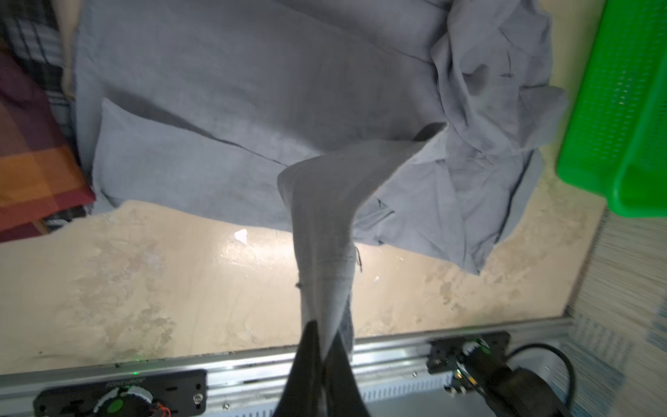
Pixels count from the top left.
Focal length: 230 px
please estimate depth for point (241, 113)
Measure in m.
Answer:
about 0.273 m
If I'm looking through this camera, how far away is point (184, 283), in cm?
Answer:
about 31.0 cm
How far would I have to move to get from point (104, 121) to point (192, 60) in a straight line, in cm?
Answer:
about 10.3 cm
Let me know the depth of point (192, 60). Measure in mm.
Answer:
about 252 mm
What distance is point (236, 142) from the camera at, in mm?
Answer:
about 279 mm
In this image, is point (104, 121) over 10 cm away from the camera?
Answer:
yep
